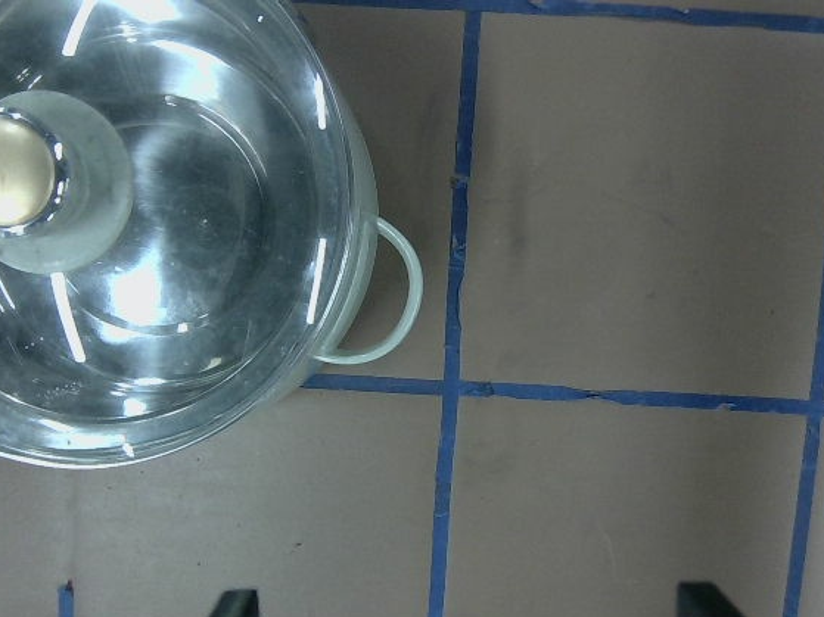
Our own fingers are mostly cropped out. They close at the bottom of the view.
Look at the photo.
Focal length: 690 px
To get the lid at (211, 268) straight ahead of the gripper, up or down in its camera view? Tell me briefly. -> Camera frame says up.
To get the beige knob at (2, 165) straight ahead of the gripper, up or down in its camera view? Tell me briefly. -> Camera frame says up.
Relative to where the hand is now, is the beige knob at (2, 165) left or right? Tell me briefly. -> left
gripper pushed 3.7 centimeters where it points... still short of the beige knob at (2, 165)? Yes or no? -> Yes.
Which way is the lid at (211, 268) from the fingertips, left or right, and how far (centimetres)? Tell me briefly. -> 12.6 centimeters left, more or less.
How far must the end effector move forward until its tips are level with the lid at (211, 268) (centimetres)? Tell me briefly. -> Close to 23.5 centimeters.
